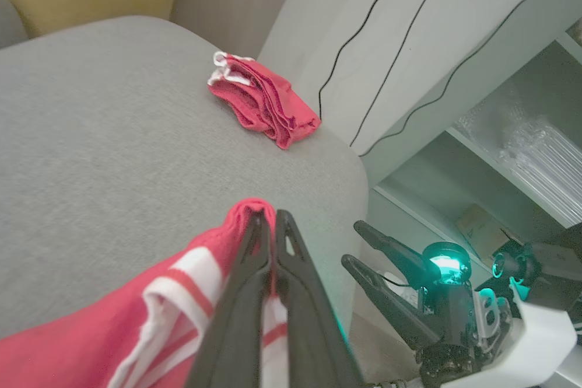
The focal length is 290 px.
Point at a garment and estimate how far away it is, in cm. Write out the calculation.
Location: (273, 113)
Edge pixels: (243, 127), (276, 75)
Size in pixels = √((276 − 243)² + (127 − 75)²) = 62 px
True size ≈ 9.0 cm
Distance = focal length × true size / size in pixels = 290 × 9.0 / 62 = 42.1 cm
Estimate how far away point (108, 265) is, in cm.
21.6
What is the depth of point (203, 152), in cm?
33.9
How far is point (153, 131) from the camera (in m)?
0.317
